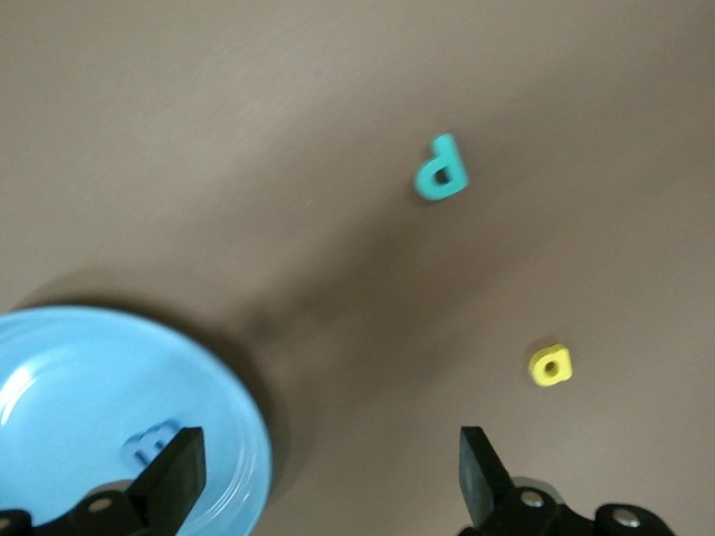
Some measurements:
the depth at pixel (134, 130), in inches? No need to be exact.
9 in
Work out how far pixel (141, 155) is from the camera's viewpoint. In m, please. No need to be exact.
0.22 m
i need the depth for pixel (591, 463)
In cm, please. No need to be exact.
31 cm
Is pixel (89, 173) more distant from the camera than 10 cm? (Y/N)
Y
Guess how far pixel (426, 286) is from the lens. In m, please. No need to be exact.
0.26 m
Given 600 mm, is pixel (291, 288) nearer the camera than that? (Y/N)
Y
